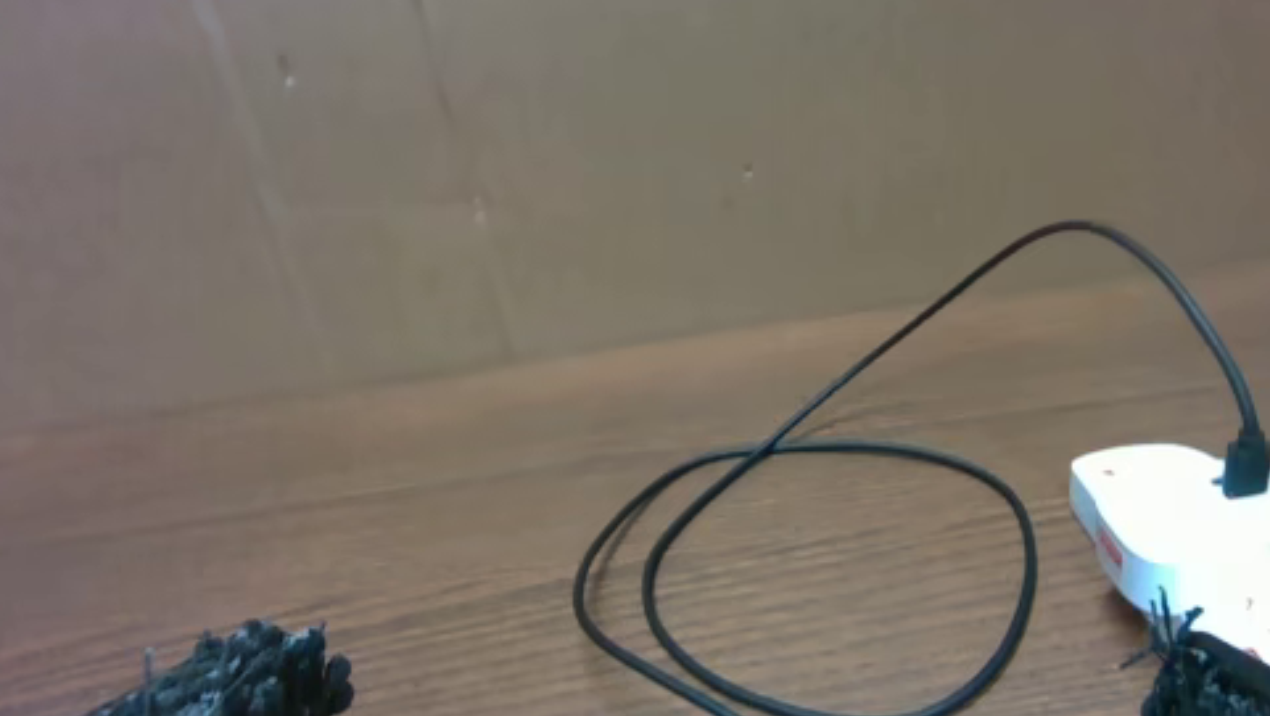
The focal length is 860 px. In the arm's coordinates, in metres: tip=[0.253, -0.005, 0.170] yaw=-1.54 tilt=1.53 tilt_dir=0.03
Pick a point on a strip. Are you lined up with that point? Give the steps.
Strip: pixel (1176, 521)
Going straight down, the gripper lands: below the picture
Gap right in the picture ≈ 0.134 m
Gap up in the picture ≈ 0.176 m
Picture right, in the arm's axes = (cos(yaw), sin(yaw)) = (cos(-1.54), sin(-1.54)) = (0.031, -1.000)
Picture up, in the arm's axes = (-sin(yaw), cos(yaw)) = (1.000, 0.031)
Move = gap right × picture right + gap up × picture up = 0.134 × (0.031, -1.000) + 0.176 × (1.000, 0.031) = (0.180, -0.129) m
Target = tip + move = (0.253, -0.005) + (0.180, -0.129) = (0.433, -0.134) m
Distance to move = √(0.180² + (-0.129)²) = 0.221 m
Lined up (within 0.02 m)? 0.221 ≥ 0.02, so no
